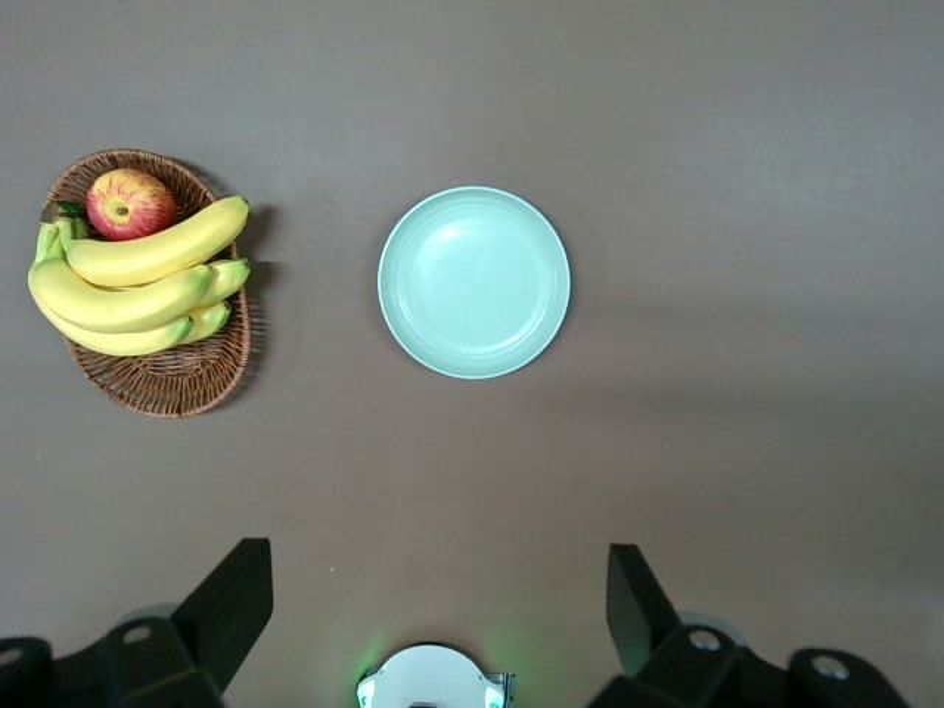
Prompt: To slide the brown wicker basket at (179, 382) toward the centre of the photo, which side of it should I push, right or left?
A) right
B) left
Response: B

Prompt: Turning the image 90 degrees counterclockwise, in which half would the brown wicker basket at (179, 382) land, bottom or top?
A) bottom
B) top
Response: A

